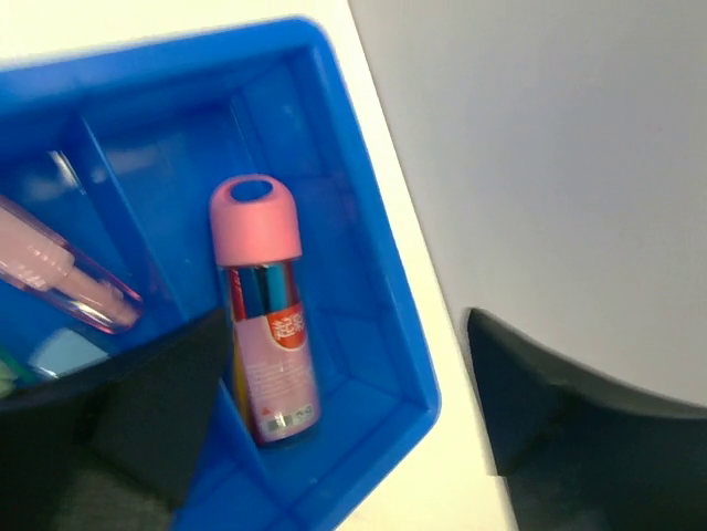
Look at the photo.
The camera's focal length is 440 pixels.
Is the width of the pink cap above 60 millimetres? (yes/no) no
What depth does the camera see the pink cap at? 200 millimetres
